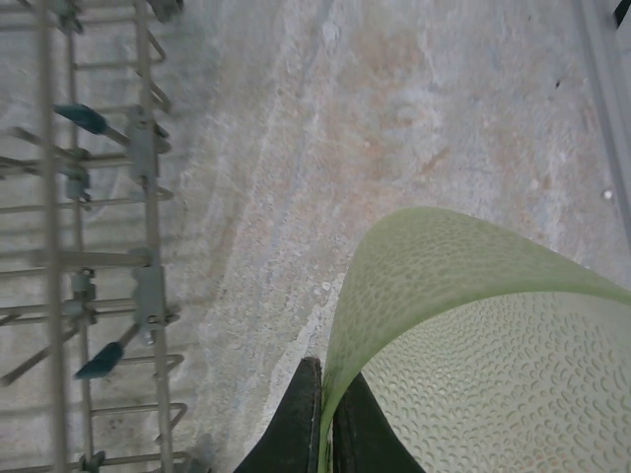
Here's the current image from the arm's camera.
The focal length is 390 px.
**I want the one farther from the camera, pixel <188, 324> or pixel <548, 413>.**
When pixel <188, 324> and pixel <548, 413> are compared by camera distance, the farther is pixel <188, 324>.

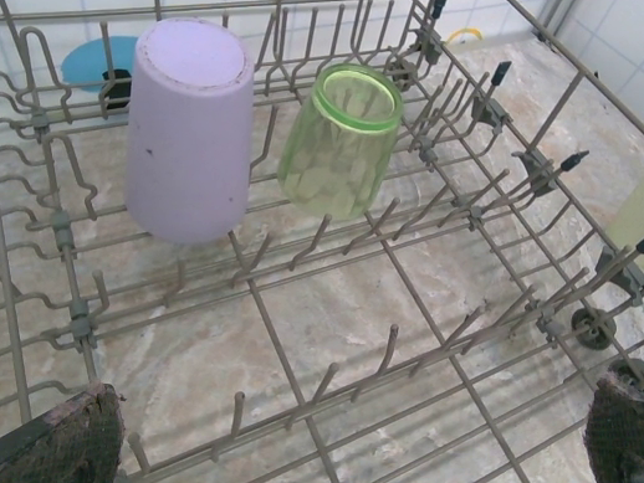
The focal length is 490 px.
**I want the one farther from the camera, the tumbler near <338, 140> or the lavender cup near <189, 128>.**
When the tumbler near <338, 140> and the lavender cup near <189, 128> are compared by camera distance, the farther is the tumbler.

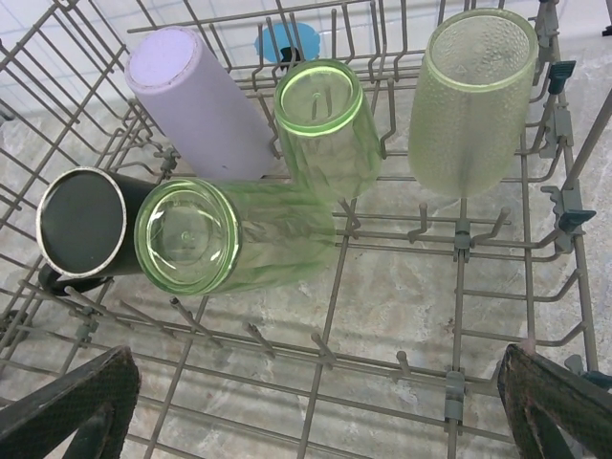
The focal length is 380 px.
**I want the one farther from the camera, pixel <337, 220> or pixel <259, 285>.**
When pixel <337, 220> and pixel <259, 285> are compared by camera distance, the farther is pixel <337, 220>.

